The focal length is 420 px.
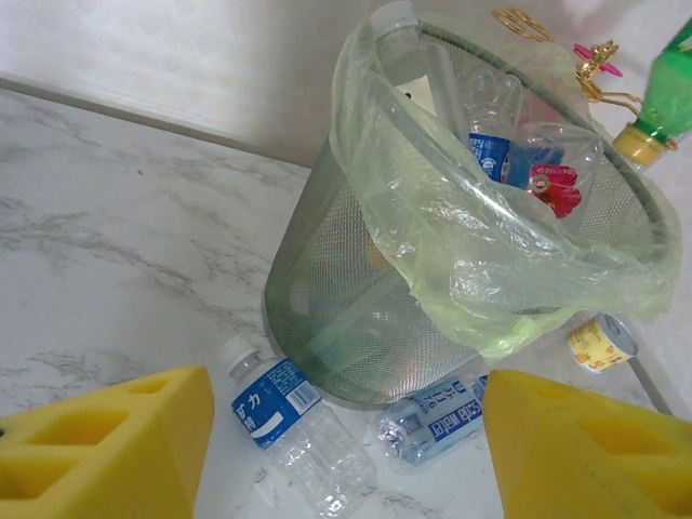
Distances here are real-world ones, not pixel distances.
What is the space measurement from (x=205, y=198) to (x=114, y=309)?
0.605 feet

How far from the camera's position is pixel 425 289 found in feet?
0.838

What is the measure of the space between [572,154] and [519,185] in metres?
0.047

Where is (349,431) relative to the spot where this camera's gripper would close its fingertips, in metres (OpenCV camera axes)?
(0.004, 0.138, 0.311)

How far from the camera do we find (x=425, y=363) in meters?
0.357

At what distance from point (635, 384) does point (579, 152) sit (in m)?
0.548

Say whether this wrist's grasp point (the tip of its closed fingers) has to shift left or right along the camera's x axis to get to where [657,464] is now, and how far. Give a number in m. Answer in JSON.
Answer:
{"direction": "right", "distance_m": 0.042}

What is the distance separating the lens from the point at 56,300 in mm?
363

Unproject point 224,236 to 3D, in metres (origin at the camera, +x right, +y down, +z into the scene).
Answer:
(-0.140, -0.025, 0.492)

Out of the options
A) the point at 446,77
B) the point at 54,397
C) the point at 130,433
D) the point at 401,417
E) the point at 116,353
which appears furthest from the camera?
the point at 401,417

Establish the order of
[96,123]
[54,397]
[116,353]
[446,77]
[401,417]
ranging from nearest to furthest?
[446,77], [54,397], [116,353], [401,417], [96,123]

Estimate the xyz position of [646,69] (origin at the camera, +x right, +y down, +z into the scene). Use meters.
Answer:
(0.463, -0.288, 0.643)

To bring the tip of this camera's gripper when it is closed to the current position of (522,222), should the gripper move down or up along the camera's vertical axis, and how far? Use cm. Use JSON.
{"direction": "up", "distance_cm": 4.7}

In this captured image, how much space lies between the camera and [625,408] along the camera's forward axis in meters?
0.072

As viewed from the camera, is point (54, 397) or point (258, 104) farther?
point (258, 104)

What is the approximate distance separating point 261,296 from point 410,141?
0.944 ft

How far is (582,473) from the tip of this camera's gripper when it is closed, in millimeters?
49

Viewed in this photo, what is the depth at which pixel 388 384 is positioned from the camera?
1.280 ft

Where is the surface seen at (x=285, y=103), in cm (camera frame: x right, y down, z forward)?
(-8.1, -21.3, 58.3)

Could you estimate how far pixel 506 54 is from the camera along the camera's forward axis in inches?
15.68

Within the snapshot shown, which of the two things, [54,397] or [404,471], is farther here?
[404,471]

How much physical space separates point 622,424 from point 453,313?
20.1cm

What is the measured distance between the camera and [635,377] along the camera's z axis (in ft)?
2.243

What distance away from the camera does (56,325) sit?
350mm

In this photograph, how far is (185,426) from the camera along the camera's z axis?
0.082 m

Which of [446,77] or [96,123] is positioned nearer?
[446,77]

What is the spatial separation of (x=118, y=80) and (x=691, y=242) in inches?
35.63
